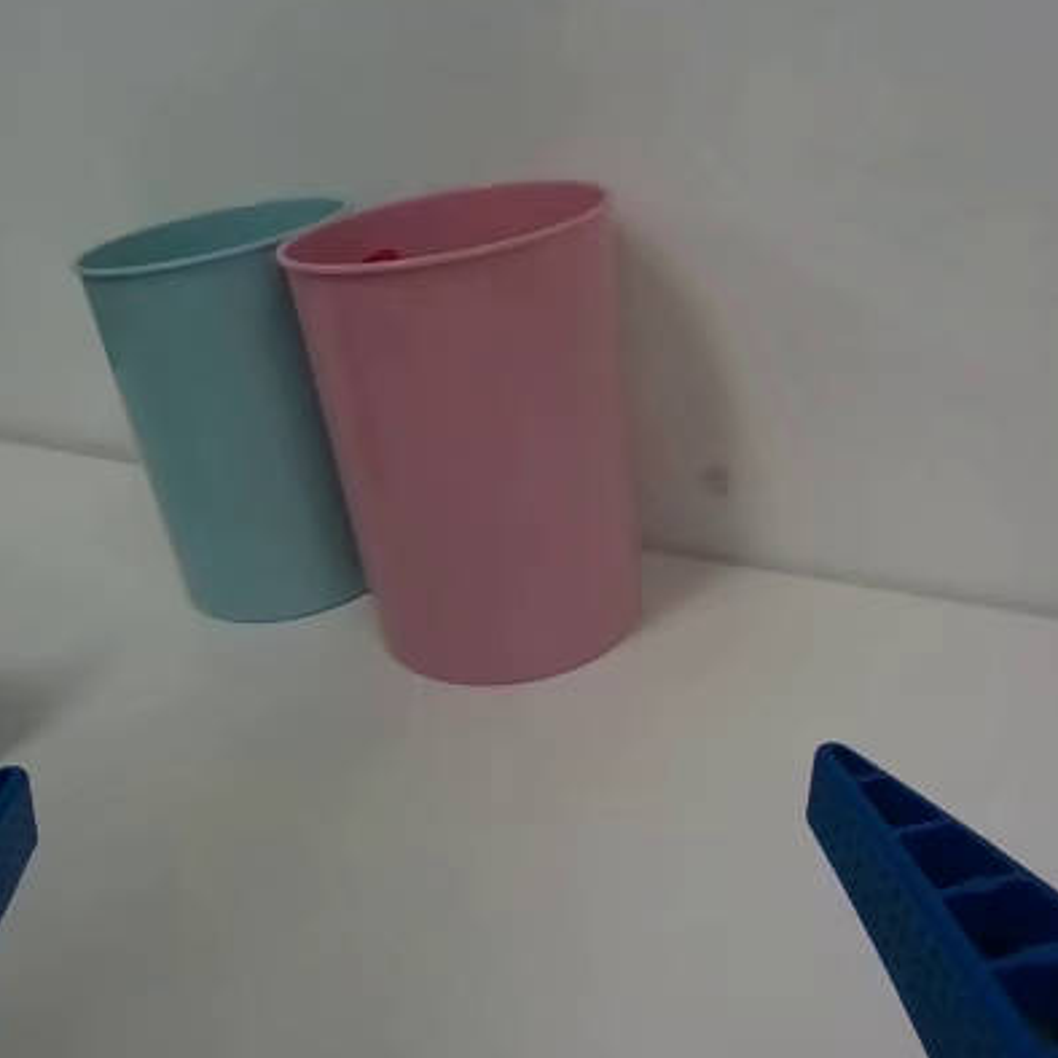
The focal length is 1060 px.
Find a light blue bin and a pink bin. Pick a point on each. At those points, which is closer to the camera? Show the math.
Light blue bin: pixel (229, 412), depth ~ 57.2 cm
Pink bin: pixel (476, 425), depth ~ 47.1 cm
Comparison: 47.1 < 57.2
Closer: pink bin
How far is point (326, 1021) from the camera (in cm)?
37.2
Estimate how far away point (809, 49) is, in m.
0.463
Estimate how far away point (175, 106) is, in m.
0.701
